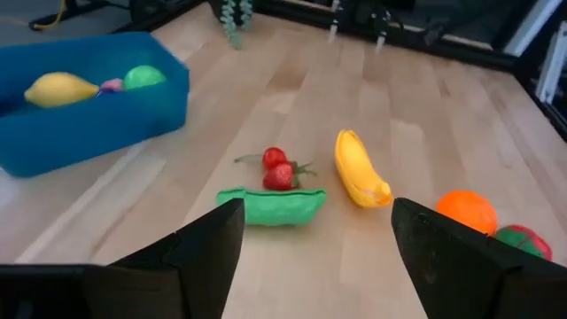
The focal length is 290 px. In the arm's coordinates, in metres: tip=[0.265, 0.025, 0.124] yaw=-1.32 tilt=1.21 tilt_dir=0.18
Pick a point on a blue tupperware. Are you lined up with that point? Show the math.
Blue tupperware: at (51, 137)
Spot straight below the gripper: below the picture
Error right in the picture ~ -0.195 m
Error up in the picture ~ 0.122 m
Picture right, in the arm's axes = (cos(yaw), sin(yaw)) = (cos(-1.32), sin(-1.32)) = (0.248, -0.969)
Picture up, in the arm's axes = (-sin(yaw), cos(yaw)) = (0.969, 0.248)
Move = error right * picture right + error up * picture up = -0.195 * (0.248, -0.969) + 0.122 * (0.969, 0.248) = (0.070, 0.219) m
Goal = tip + move = (0.265, 0.025) + (0.070, 0.219) = (0.335, 0.244) m
Length of the move = sqrt(0.070**2 + 0.219**2) = 0.230 m
Lined up (within 0.02 m)? 0.230 >= 0.02, so no
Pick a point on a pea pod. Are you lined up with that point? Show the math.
Pea pod: at (275, 208)
Spot straight below the gripper: below the picture
Error right in the picture ~ -0.003 m
Error up in the picture ~ 0.082 m
Picture right, in the arm's axes = (cos(yaw), sin(yaw)) = (cos(-1.32), sin(-1.32)) = (0.248, -0.969)
Picture up, in the arm's axes = (-sin(yaw), cos(yaw)) = (0.969, 0.248)
Move = error right * picture right + error up * picture up = -0.003 * (0.248, -0.969) + 0.082 * (0.969, 0.248) = (0.079, 0.023) m
Goal = tip + move = (0.265, 0.025) + (0.079, 0.023) = (0.344, 0.048) m
Length of the move = sqrt(0.079**2 + 0.023**2) = 0.082 m
Lined up (within 0.02 m)? 0.082 >= 0.02, so no
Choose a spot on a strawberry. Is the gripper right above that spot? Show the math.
Strawberry: at (280, 180)
Spot straight below the gripper: below the picture
Error right in the picture ~ 0.002 m
Error up in the picture ~ 0.119 m
Picture right, in the arm's axes = (cos(yaw), sin(yaw)) = (cos(-1.32), sin(-1.32)) = (0.248, -0.969)
Picture up, in the arm's axes = (-sin(yaw), cos(yaw)) = (0.969, 0.248)
Move = error right * picture right + error up * picture up = 0.002 * (0.248, -0.969) + 0.119 * (0.969, 0.248) = (0.116, 0.028) m
Goal = tip + move = (0.265, 0.025) + (0.116, 0.028) = (0.381, 0.053) m
Length of the move = sqrt(0.116**2 + 0.028**2) = 0.119 m
Lined up (within 0.02 m)? 0.119 >= 0.02, so no
